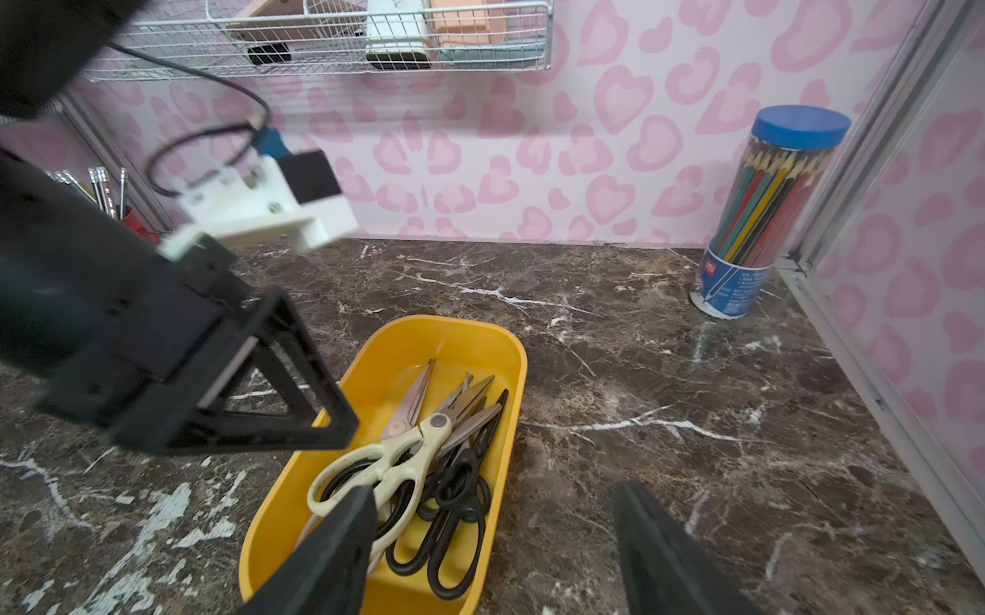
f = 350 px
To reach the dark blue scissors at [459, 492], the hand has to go left.
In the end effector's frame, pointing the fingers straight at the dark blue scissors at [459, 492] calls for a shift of 0.025 m left and 0.159 m down.
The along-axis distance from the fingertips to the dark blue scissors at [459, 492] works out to 0.124 m.
